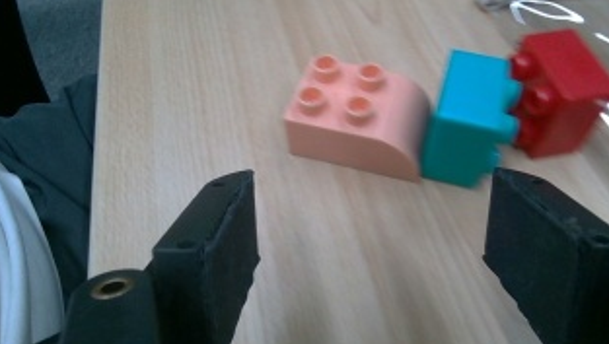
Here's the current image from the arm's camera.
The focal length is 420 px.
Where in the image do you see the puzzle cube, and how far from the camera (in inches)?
I can't see the puzzle cube here.
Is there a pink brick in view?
yes
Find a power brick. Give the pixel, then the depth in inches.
There isn't a power brick in this view.
